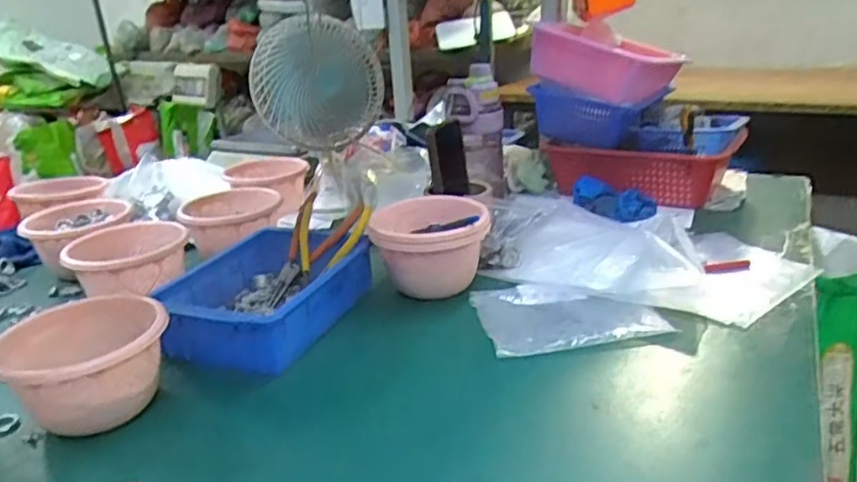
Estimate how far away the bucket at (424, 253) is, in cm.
82.3
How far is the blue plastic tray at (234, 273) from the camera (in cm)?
76.0
